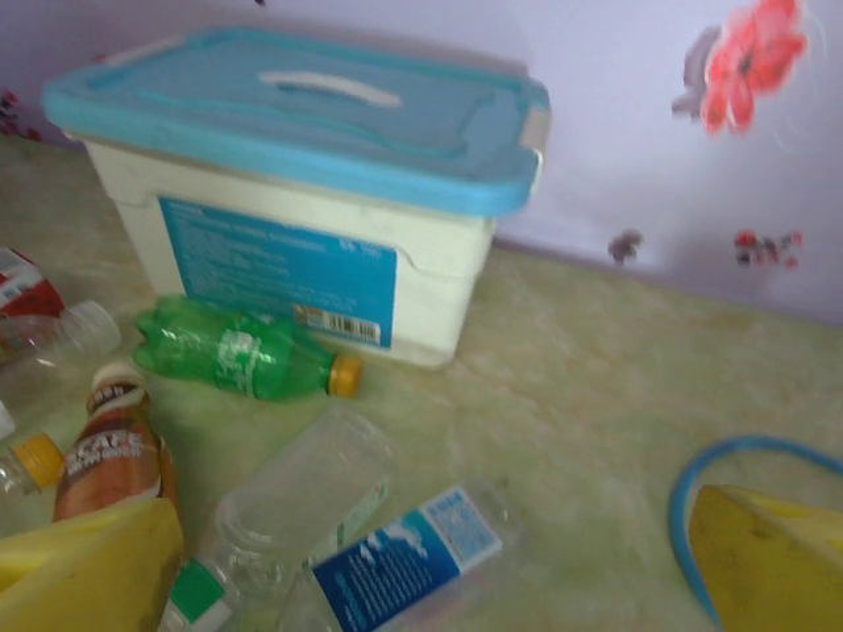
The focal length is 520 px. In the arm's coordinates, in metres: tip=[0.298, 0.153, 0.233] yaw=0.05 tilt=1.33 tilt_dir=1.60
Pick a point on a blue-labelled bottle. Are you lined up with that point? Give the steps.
Blue-labelled bottle: pixel (402, 553)
Going straight down, the gripper lands: below the picture
Gap right in the picture: about 0.002 m
Gap up in the picture: about 0.074 m
Picture right, in the arm's axes = (cos(yaw), sin(yaw)) = (cos(0.05), sin(0.05)) = (0.999, 0.050)
Picture up, in the arm's axes = (-sin(yaw), cos(yaw)) = (-0.050, 0.999)
Move = gap right * picture right + gap up * picture up = 0.002 * (0.999, 0.050) + 0.074 * (-0.050, 0.999) = (-0.002, 0.074) m
New position = tip + move = (0.298, 0.153) + (-0.002, 0.074) = (0.296, 0.227) m
Distance to move = sqrt((-0.002)^2 + 0.074^2) = 0.074 m
Lined up (within 0.02 m)? 0.074 >= 0.02, so no
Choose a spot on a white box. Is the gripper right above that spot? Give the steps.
White box: pixel (303, 237)
Going straight down, the gripper lands: below the picture
Gap right in the picture: about -0.077 m
Gap up in the picture: about 0.263 m
Picture right, in the arm's axes = (cos(yaw), sin(yaw)) = (cos(0.05), sin(0.05)) = (0.999, 0.050)
Picture up, in the arm's axes = (-sin(yaw), cos(yaw)) = (-0.050, 0.999)
Move = gap right * picture right + gap up * picture up = -0.077 * (0.999, 0.050) + 0.263 * (-0.050, 0.999) = (-0.090, 0.259) m
New position = tip + move = (0.298, 0.153) + (-0.090, 0.259) = (0.208, 0.412) m
Distance to move = sqrt((-0.090)^2 + 0.259^2) = 0.274 m
Lined up (within 0.02 m)? 0.274 >= 0.02, so no
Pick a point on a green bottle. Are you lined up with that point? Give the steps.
Green bottle: pixel (244, 356)
Going straight down, the gripper lands: below the picture
Gap right in the picture: about -0.110 m
Gap up in the picture: about 0.203 m
Picture right, in the arm's axes = (cos(yaw), sin(yaw)) = (cos(0.05), sin(0.05)) = (0.999, 0.050)
Picture up, in the arm's axes = (-sin(yaw), cos(yaw)) = (-0.050, 0.999)
Move = gap right * picture right + gap up * picture up = -0.110 * (0.999, 0.050) + 0.203 * (-0.050, 0.999) = (-0.120, 0.197) m
New position = tip + move = (0.298, 0.153) + (-0.120, 0.197) = (0.178, 0.350) m
Distance to move = sqrt((-0.120)^2 + 0.197^2) = 0.231 m
Lined up (within 0.02 m)? 0.231 >= 0.02, so no
